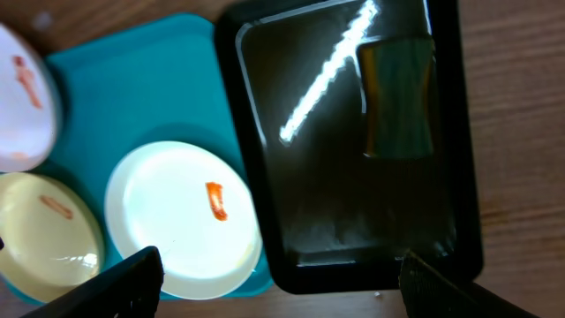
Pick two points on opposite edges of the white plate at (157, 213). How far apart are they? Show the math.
Actual span: about 19.0 cm
Edge pixels: (119, 164), (250, 273)
Apparent span = sqrt((250 - 119)^2 + (273 - 164)^2) = 170 px
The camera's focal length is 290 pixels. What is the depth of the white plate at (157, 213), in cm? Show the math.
Distance = focal length * actual span / apparent span = 290 * 19.0 / 170 = 32.4 cm
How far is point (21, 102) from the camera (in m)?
0.337
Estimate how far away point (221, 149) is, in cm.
30.5
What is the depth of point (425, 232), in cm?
27.7
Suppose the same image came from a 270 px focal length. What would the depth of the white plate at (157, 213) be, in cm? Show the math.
Distance = focal length * actual span / apparent span = 270 * 19.0 / 170 = 30.2 cm
